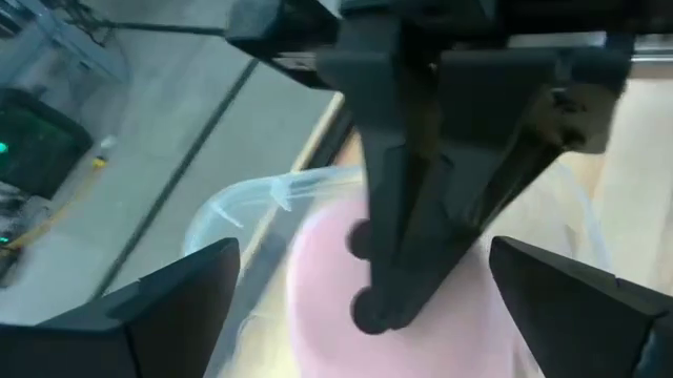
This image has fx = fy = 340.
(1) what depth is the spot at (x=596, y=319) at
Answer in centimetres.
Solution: 7.0 cm
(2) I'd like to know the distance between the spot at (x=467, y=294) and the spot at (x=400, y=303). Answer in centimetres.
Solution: 3.2 cm
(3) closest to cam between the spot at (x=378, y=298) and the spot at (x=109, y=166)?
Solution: The spot at (x=378, y=298)
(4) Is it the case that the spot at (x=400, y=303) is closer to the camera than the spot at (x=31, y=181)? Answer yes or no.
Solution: Yes
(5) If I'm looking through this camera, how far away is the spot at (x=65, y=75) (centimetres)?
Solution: 281.2 cm
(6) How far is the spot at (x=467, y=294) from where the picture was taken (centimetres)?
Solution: 11.5 cm
